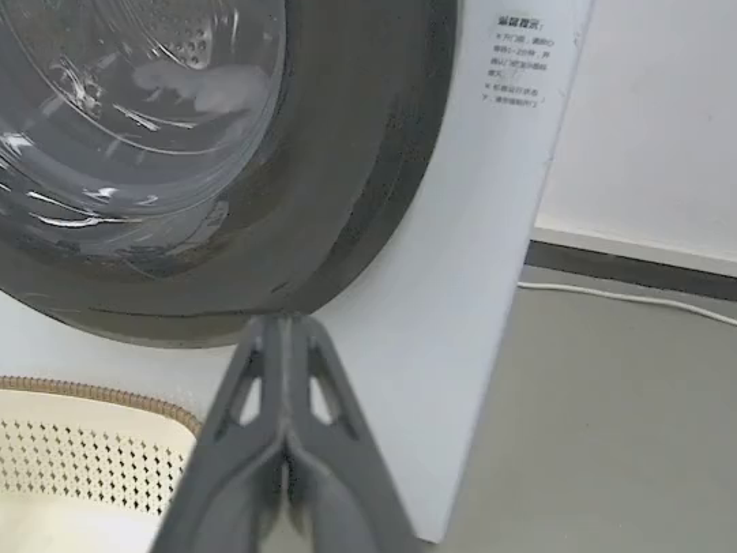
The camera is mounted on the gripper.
Operator: Determine the additional camera distance of the surface at (672,548) over the surface at (81,109). (Unit: inches) Return JSON.
Robot: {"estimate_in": 7.8}
Operator: Measure how far the surface at (135,392) and the surface at (711,45) are from each other. (Unit: inches) Return JSON.
Robot: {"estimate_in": 30.3}
Operator: distance from camera to the surface at (711,45) in inches? Return JSON.
Robot: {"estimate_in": 33.5}
Operator: Under 20 inches from the camera, the surface at (519,372)? Return JSON.
Robot: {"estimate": false}
Operator: Measure the straight-line distance from the surface at (672,548) to the surface at (519,372). (Unit: inches) Return JSON.
Robot: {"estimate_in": 10.2}
Operator: which one closer to camera, the surface at (51,94) or the surface at (135,392)? Return JSON.
Robot: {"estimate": "surface at (51,94)"}
Operator: Depth of the surface at (0,210) from the viewer in inches? Return JSON.
Robot: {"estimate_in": 19.0}
Operator: Give the 3D distance separating the surface at (51,94) and the surface at (81,109). (Unit: inches) Return JSON.
Robot: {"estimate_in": 1.1}
